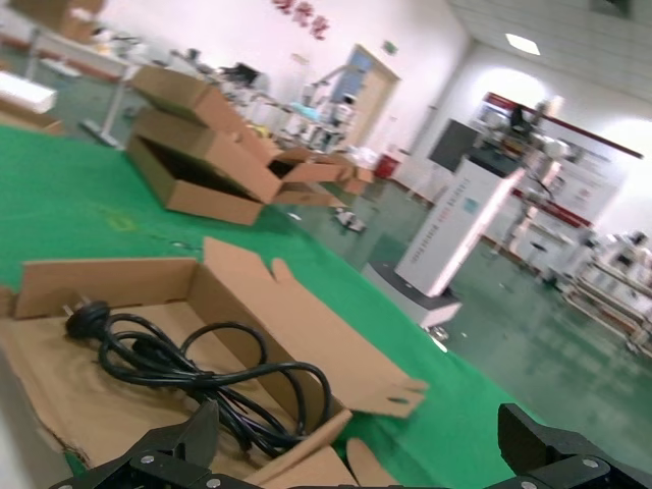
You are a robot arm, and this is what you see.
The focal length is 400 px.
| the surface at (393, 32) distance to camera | 5.796 m |
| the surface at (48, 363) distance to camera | 0.311 m |
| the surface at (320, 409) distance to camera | 0.373 m |
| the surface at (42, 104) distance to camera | 1.678 m |
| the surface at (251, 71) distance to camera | 4.527 m |
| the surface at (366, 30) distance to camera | 5.534 m |
